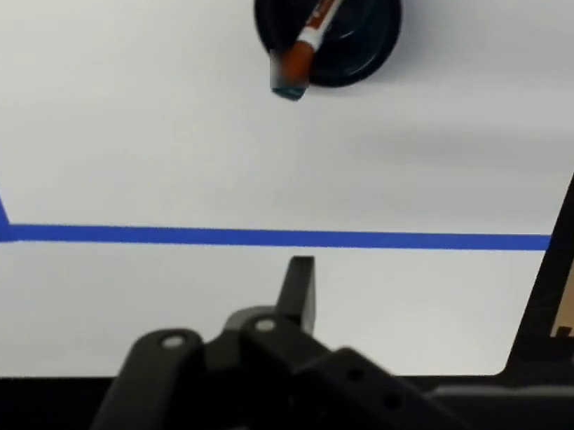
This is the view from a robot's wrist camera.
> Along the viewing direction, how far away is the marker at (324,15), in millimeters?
That's 377 mm.
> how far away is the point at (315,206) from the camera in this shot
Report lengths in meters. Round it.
0.56 m or so.
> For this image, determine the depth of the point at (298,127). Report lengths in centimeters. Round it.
Estimated at 51 cm.
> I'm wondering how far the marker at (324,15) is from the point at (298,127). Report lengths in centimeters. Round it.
Close to 15 cm.
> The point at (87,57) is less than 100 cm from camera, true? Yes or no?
yes
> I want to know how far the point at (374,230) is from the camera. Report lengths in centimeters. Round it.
Roughly 57 cm from the viewpoint.
